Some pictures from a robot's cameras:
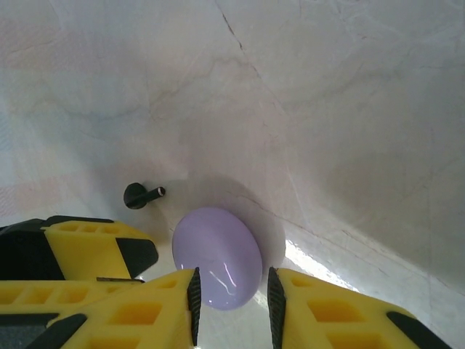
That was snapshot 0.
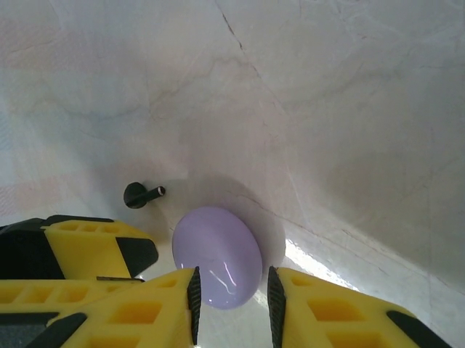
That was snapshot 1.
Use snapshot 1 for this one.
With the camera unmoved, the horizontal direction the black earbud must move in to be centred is right.
